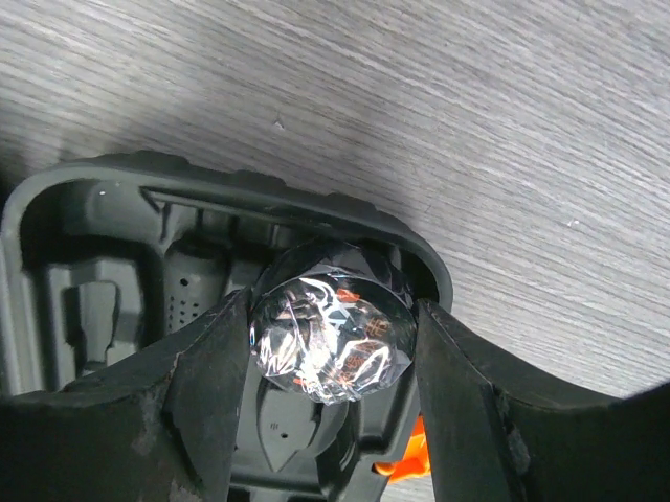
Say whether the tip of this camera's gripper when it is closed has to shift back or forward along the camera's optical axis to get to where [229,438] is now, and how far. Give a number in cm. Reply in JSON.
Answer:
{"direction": "back", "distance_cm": 3.0}

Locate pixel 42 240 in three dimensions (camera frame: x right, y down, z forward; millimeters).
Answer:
(-94, -3, 146)

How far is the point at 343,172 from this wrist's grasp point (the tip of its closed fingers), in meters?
0.048

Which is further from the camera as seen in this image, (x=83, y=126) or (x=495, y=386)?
(x=83, y=126)

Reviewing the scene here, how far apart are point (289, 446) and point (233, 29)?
0.167 metres

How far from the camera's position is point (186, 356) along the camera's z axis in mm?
92

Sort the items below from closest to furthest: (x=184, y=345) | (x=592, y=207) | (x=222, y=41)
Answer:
(x=184, y=345), (x=222, y=41), (x=592, y=207)

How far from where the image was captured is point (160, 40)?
14.0cm

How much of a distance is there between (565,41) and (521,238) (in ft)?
0.235

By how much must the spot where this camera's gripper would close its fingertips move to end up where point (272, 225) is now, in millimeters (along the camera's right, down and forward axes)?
(-22, -27, 15)

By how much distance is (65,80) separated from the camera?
0.145 metres

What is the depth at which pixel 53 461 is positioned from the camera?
0.052 metres

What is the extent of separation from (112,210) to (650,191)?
19.9cm

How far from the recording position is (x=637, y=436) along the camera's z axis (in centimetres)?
4.2

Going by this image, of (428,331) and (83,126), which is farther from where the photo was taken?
(83,126)

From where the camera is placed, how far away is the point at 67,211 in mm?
154

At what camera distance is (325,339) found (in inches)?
5.12

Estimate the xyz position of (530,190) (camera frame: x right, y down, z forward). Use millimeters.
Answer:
(73, -23, 168)

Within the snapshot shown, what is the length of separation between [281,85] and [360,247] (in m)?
0.059

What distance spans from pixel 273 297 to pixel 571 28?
126mm

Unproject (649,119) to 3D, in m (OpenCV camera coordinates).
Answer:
(0.111, -0.046, 0.156)

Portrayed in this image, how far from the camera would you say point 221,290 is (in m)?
0.161

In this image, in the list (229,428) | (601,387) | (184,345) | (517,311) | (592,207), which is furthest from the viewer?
(601,387)

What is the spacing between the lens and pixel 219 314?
0.121 m

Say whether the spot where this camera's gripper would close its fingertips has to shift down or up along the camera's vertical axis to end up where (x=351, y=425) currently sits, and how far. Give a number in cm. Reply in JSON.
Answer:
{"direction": "down", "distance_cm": 6.0}

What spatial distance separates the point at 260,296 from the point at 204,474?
51 mm
